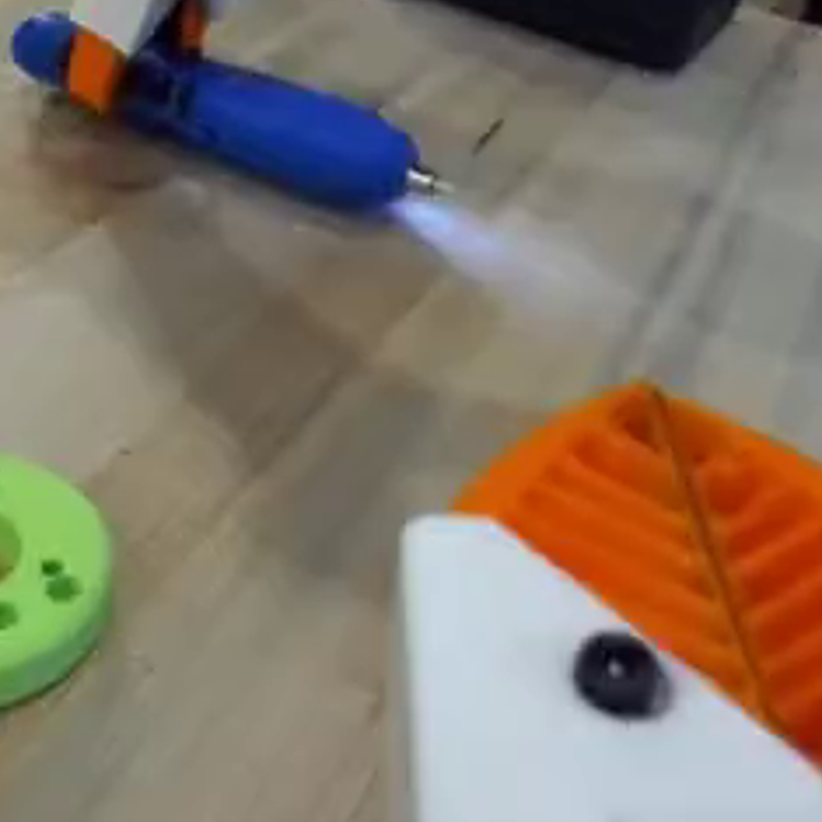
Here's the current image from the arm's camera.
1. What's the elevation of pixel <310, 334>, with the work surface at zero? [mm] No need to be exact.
0
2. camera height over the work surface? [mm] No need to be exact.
284
